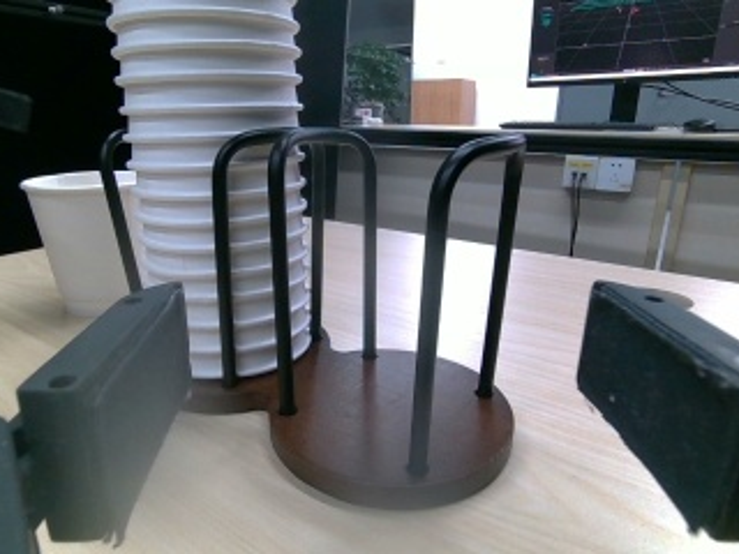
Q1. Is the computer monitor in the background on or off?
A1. On

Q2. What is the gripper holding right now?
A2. The gripper isn't holding anything; its jaws are open.

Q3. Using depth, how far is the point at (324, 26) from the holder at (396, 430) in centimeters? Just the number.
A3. 134

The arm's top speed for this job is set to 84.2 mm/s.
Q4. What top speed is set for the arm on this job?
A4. 84.2 mm/s

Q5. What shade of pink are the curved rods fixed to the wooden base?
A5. They're black, not pink

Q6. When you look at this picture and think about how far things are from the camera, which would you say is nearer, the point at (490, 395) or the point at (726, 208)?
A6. point at (490, 395)

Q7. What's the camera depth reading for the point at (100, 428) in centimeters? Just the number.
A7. 6

